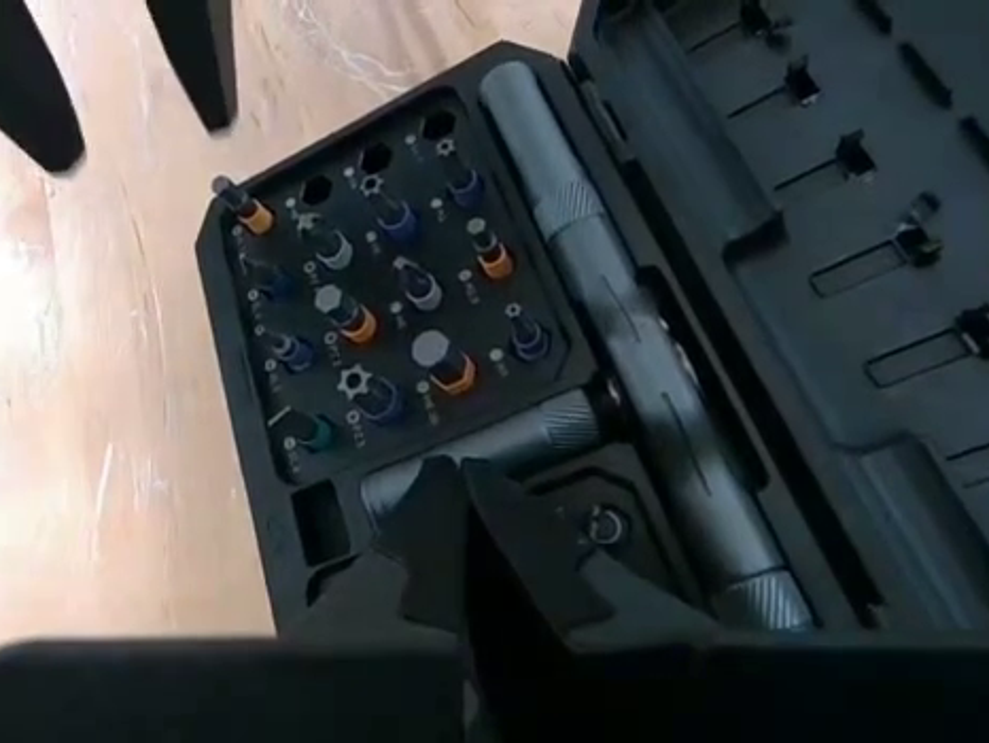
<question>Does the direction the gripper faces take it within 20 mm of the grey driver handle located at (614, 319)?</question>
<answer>nope</answer>
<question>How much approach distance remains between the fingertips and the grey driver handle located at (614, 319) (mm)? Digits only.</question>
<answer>24</answer>
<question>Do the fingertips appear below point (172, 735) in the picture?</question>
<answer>nope</answer>
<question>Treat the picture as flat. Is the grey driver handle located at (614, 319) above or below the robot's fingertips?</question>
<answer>above</answer>
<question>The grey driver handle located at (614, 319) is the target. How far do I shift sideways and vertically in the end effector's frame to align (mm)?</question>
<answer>right by 28 / up by 23</answer>
